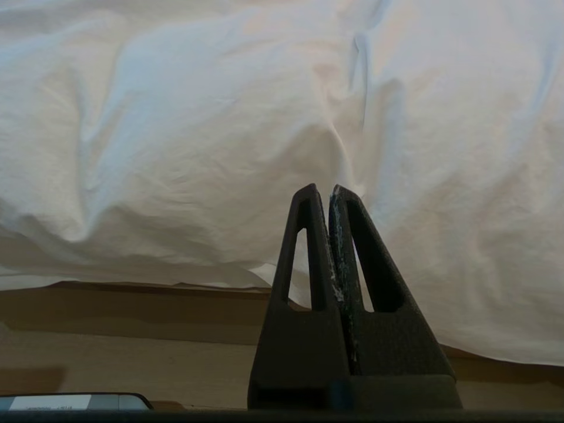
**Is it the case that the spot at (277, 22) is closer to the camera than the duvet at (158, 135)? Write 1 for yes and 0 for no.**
0

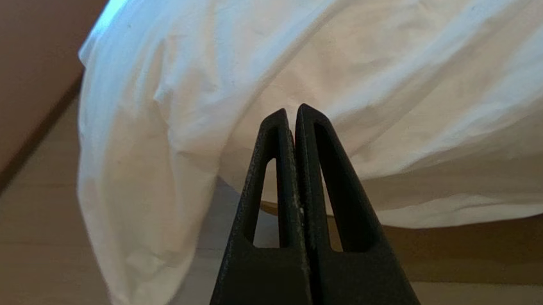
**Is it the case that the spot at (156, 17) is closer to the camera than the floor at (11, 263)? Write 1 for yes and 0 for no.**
1

